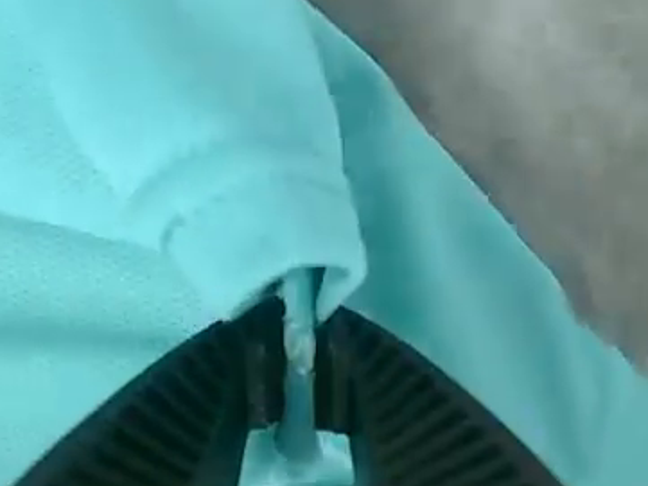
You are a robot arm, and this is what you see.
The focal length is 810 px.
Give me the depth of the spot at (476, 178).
21.8 cm

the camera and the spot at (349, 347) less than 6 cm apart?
no

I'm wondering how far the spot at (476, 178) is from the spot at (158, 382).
12.9 cm

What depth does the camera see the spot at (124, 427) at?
10.1 cm

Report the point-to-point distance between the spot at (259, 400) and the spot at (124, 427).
2.5 cm

